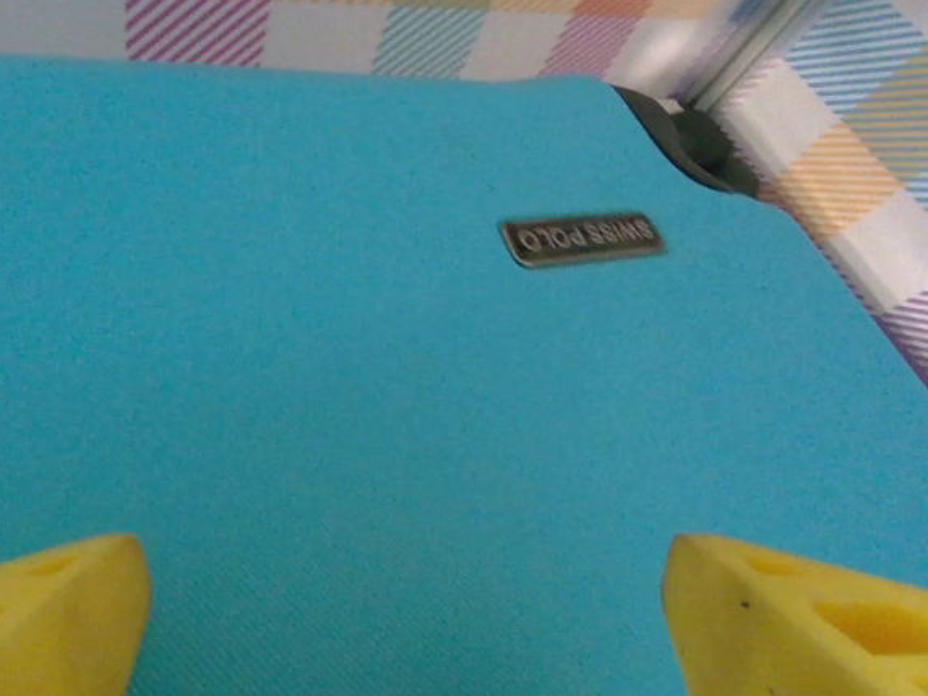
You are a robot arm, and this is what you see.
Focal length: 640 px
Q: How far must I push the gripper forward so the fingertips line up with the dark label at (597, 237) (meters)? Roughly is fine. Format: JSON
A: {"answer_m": 0.11}
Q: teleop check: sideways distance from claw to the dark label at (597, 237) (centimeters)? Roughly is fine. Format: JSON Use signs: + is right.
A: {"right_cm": 6}
